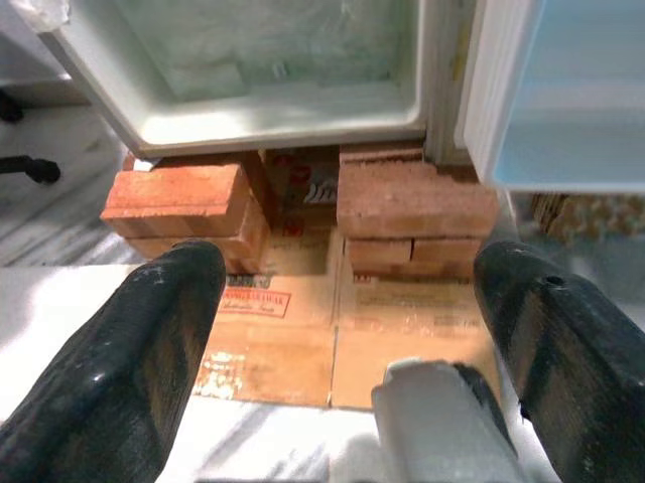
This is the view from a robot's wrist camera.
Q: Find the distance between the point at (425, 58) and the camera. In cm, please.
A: 40.5 cm.
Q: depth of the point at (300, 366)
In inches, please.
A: 25.0 in.
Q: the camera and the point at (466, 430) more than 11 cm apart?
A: Yes.
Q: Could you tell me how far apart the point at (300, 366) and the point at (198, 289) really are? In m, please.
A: 0.585 m.
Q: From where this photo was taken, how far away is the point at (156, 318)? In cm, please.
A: 6.4 cm.
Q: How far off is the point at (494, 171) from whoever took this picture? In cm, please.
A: 40.4 cm.
